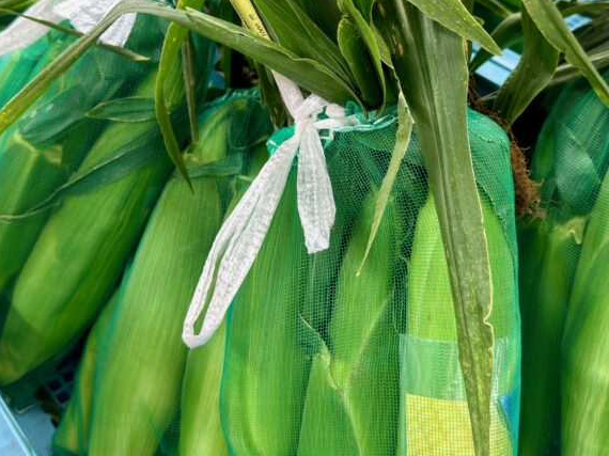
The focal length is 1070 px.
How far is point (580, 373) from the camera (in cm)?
64.3
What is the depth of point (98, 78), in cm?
73.1
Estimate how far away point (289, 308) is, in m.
0.615
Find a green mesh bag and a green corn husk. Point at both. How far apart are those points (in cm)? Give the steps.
Green mesh bag: at (64, 204), depth ≈ 74.5 cm
Green corn husk: at (81, 251), depth ≈ 74.4 cm
Gap in the image plane ≈ 3.5 cm
Depth gap = 74.5 - 74.4 = 0.1 cm
Total distance = √(gap in the image plane² + depth gap²) = √(3.5² + 0.1²) = 3.5 cm
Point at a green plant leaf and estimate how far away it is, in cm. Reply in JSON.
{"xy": [452, 191], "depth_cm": 54.5}
